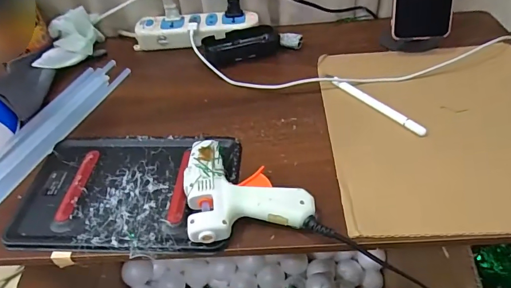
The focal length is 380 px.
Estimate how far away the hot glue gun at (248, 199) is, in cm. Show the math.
Endpoints: (184, 194), (312, 195)
True span ≈ 12.2 cm
Span in the image = √((312 - 184)² + (195 - 194)²) = 128 px
Distance from the camera = focal length × true span / span in the image = 380 × 12.2 / 128 = 36.2 cm
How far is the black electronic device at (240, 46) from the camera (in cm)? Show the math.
Endpoints: (202, 53), (279, 35)
True span ≈ 11.6 cm
Span in the image = √((279 - 202)² + (53 - 35)²) = 79 px
Distance from the camera = focal length × true span / span in the image = 380 × 11.6 / 79 = 55.8 cm
